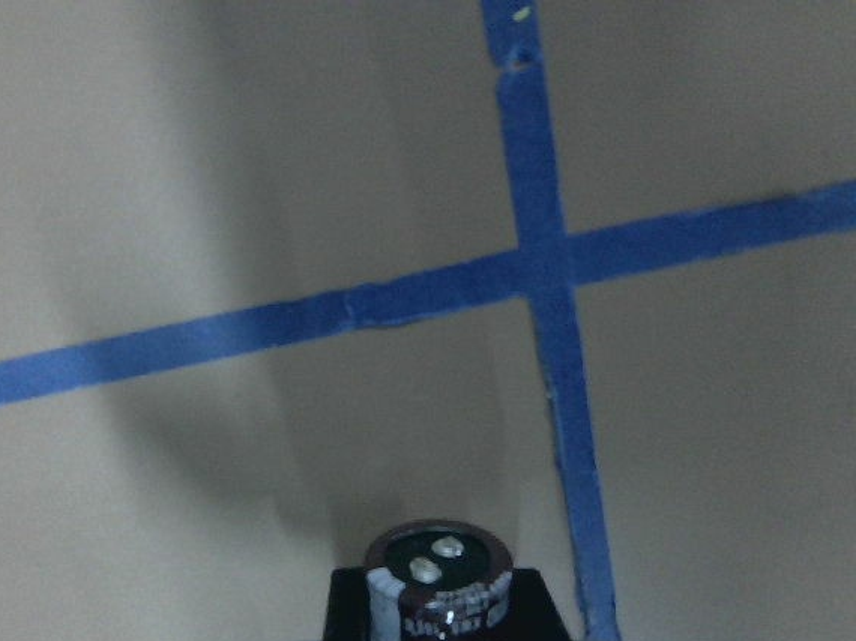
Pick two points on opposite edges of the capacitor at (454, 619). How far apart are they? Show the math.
Physical span ≈ 2.7 cm
Endpoints: (371, 619), (506, 619)
Span in pixels = 506 - 371 = 135 px
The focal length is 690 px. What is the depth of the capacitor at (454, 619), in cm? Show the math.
Depth = focal length × physical span / span in pixels = 690 × 2.7 / 135 = 13.8 cm
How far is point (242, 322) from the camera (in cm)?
15.6
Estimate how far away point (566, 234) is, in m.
0.150
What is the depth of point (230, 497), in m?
0.169
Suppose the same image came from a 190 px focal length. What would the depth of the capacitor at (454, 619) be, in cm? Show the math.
Depth = focal length × physical span / span in pixels = 190 × 2.7 / 135 = 3.8 cm
